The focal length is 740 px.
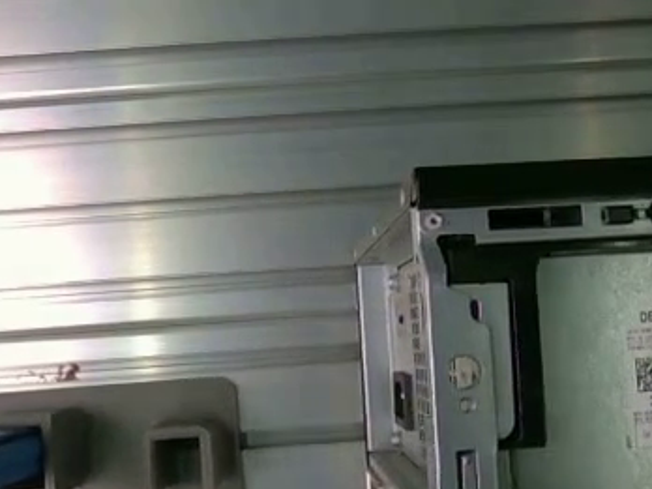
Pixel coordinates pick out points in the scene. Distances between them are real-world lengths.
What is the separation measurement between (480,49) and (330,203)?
0.11m

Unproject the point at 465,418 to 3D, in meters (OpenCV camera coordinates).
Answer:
(0.037, 0.047, 0.198)

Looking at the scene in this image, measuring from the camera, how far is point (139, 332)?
0.37 metres

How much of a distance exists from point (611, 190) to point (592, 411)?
0.209 ft

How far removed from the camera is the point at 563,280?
0.22 metres

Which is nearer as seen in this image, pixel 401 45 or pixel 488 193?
pixel 488 193

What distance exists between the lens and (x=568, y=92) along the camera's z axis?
0.39 metres

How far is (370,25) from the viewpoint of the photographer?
0.39 m

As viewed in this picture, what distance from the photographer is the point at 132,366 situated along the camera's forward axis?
0.36 metres

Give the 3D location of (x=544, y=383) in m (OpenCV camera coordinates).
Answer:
(0.060, 0.038, 0.203)

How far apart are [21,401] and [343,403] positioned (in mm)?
159

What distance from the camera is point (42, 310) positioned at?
0.36m

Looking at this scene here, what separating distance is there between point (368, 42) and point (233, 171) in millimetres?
97

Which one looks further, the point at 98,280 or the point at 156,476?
the point at 98,280

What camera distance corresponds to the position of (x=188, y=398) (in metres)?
0.36

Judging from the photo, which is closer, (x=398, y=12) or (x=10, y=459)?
(x=10, y=459)

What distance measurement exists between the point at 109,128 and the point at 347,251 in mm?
136

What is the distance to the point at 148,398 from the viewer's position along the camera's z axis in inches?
14.02

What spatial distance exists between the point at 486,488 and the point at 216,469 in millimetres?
162

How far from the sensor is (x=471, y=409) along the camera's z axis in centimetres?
19.9

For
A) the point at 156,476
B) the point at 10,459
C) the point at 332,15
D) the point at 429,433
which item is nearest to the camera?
the point at 429,433

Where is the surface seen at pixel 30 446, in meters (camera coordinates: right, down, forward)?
(-0.125, 0.085, 0.302)

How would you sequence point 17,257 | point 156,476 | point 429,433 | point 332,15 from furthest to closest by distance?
point 332,15 → point 17,257 → point 156,476 → point 429,433
